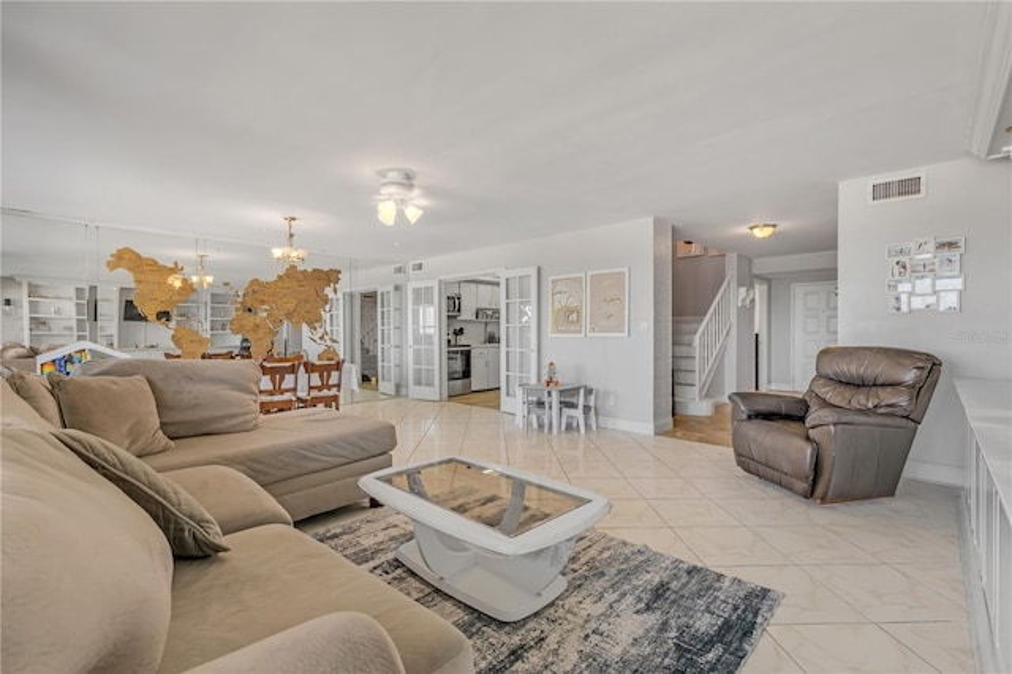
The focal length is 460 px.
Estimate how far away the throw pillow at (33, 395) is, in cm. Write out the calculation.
Edge pixels: (8, 373), (62, 426)
True span ~ 33.0 cm
Apparent span = sqrt((62 - 8)**2 + (426 - 373)**2) = 76 px
Distance from the camera = focal length * true span / apparent span = 460 * 33.0 / 76 = 199.7 cm
